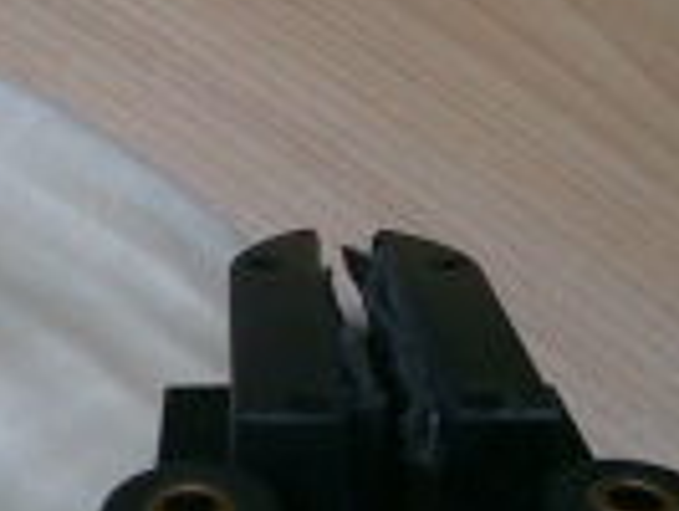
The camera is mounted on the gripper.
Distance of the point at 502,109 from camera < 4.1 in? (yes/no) no
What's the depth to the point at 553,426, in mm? I'd say 77 mm.
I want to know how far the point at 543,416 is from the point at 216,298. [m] Somewhere around 0.092 m.
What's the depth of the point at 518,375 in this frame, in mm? Its depth is about 82 mm.
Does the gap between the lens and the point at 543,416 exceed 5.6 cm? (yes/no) yes
